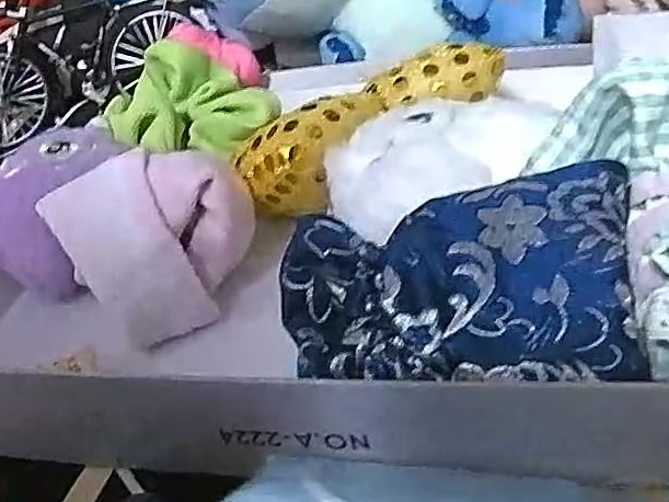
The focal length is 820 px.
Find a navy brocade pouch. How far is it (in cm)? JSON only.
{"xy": [492, 291], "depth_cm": 18.6}
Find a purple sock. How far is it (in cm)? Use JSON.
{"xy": [32, 230], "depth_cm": 26.3}
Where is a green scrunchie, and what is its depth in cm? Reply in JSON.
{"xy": [185, 110], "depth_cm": 33.0}
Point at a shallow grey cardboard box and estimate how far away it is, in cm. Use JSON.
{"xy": [327, 428], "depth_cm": 18.0}
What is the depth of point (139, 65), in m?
0.456
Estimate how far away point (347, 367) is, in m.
0.189
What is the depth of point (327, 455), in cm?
18.6
